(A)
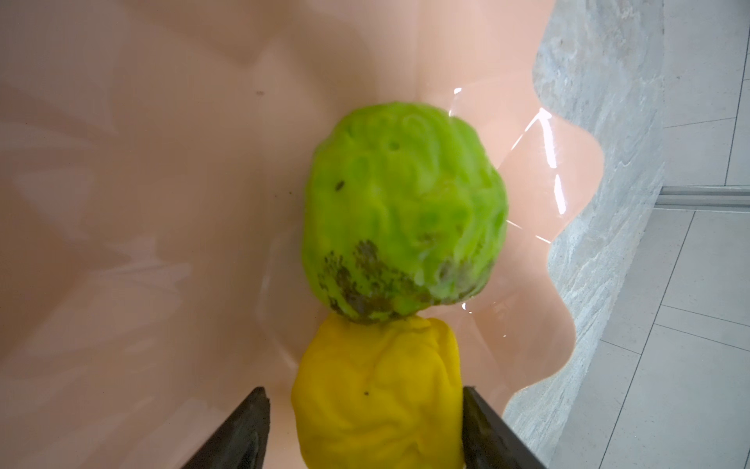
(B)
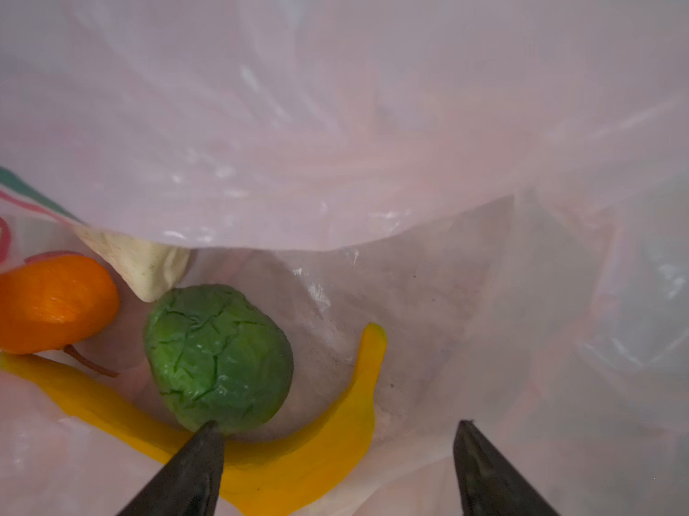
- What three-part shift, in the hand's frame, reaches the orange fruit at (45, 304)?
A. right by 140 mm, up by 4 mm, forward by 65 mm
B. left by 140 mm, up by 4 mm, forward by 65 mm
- B. left by 140 mm, up by 4 mm, forward by 65 mm
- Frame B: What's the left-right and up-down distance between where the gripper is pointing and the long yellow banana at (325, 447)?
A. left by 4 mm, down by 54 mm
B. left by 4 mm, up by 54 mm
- A. left by 4 mm, down by 54 mm
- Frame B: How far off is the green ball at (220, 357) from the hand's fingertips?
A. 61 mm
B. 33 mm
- A. 61 mm
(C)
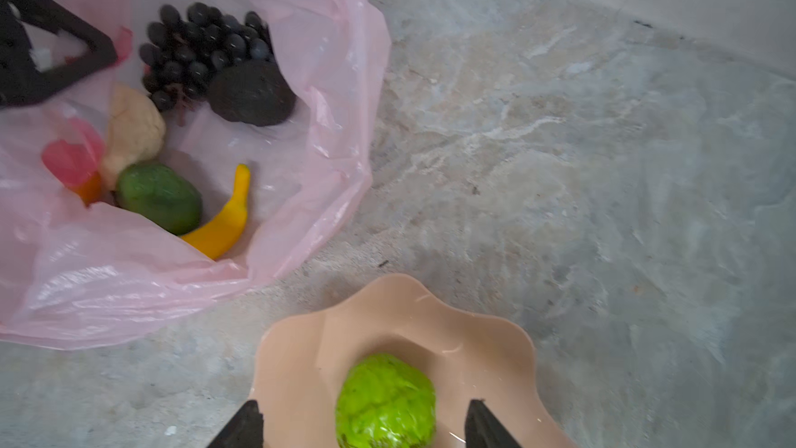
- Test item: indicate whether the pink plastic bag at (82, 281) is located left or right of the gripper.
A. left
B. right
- A. left
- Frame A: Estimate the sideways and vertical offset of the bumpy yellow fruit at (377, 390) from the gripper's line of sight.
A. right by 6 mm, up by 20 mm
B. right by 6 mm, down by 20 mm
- A. right by 6 mm, up by 20 mm
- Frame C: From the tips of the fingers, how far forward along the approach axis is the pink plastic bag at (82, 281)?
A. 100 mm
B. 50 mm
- A. 100 mm
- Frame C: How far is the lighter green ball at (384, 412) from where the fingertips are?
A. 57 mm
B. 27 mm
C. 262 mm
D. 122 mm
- D. 122 mm
